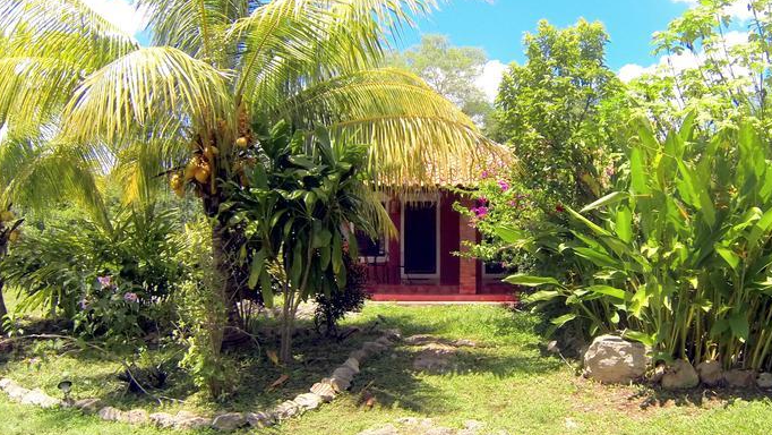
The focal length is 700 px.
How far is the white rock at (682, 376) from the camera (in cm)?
590.2
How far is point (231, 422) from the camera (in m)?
5.57
